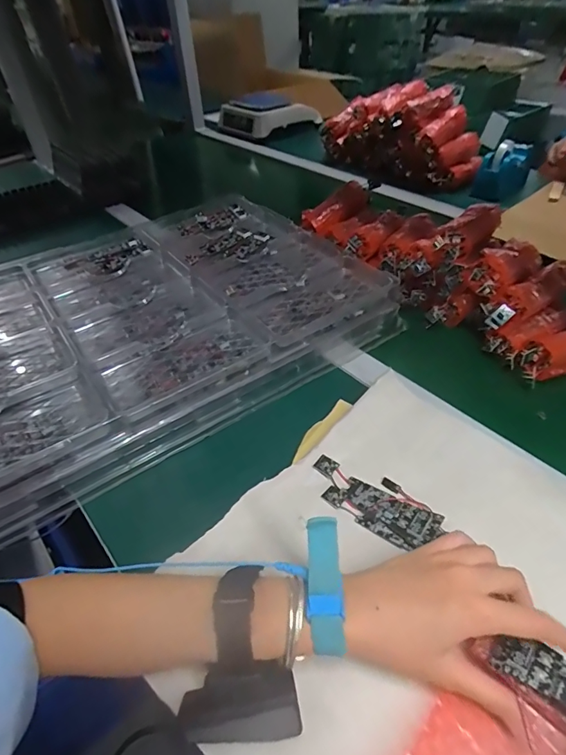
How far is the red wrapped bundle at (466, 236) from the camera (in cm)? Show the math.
Endpoints: (444, 252), (502, 210)
True size ≈ 9.1 cm
Size in pixels = √((502 - 444)² + (252 - 210)²) = 72 px
Focal length ≈ 430 px
Distance from the camera = focal length · true size / size in pixels = 430 · 9.1 / 72 = 54.3 cm
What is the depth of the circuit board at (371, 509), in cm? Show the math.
Endpoints: (314, 462), (435, 538)
True size ≈ 12.3 cm
Size in pixels = √((435 - 314)² + (538 - 462)²) = 143 px
Distance from the camera = focal length · true size / size in pixels = 430 · 12.3 / 143 = 37.0 cm
